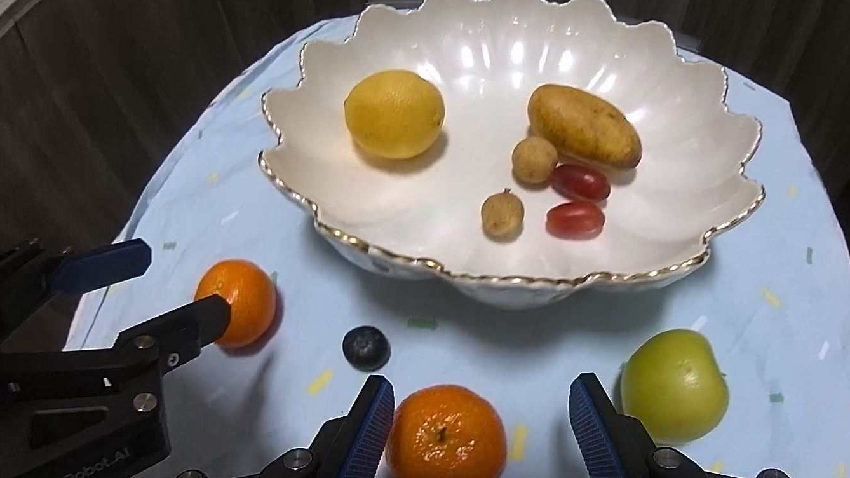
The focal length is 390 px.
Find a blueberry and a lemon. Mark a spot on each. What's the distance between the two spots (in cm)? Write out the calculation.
Blueberry: pixel (367, 348), depth ≈ 17.0 cm
Lemon: pixel (392, 110), depth ≈ 19.4 cm
Gap across the image ≈ 12.2 cm
Depth gap = 19.4 - 17.0 = 2.4 cm
Distance = sqrt(gap across the image^2 + depth gap^2) = sqrt(12.2^2 + 2.4^2) = 12.4 cm
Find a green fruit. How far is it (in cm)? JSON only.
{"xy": [674, 388], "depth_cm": 13.0}
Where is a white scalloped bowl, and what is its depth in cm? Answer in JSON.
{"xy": [406, 218], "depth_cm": 20.9}
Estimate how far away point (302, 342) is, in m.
0.180
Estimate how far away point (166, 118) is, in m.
0.562
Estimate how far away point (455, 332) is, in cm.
18.5
